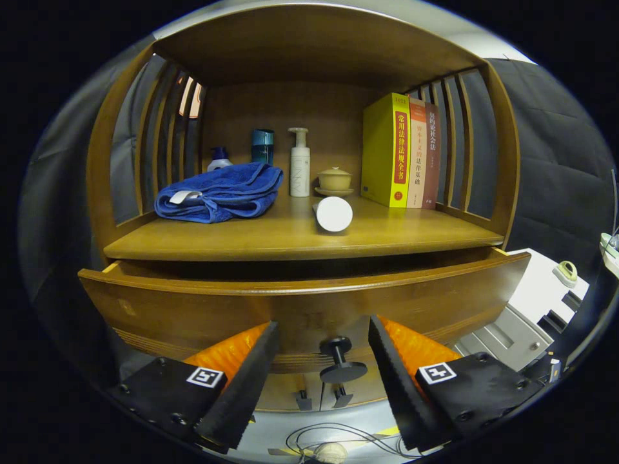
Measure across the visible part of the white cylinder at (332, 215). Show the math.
Real span ≈ 4.0 cm
Edges: (314, 215), (352, 215)
Span in pixels = 352 − 314 = 38 px
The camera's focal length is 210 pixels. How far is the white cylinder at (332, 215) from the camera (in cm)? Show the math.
Distance from the camera = focal length × real span / span in pixels = 210 × 4.0 / 38 = 22.1 cm
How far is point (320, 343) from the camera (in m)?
0.14
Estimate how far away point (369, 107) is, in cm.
40.9
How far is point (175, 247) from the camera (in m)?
0.17
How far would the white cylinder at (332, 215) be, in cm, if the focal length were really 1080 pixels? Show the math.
Distance from the camera = focal length × real span / span in pixels = 1080 × 4.0 / 38 = 113.7 cm
